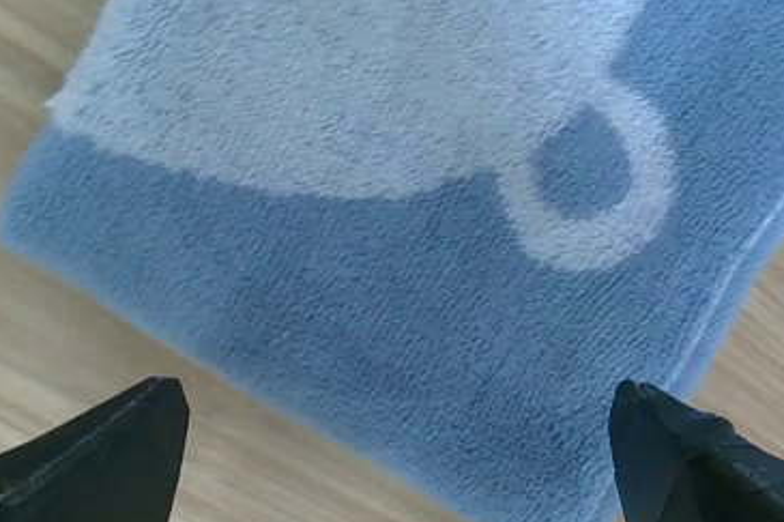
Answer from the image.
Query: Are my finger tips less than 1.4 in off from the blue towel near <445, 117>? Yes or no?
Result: no
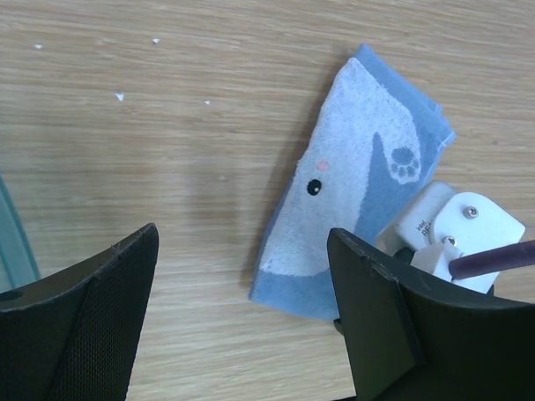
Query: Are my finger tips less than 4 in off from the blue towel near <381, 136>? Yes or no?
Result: no
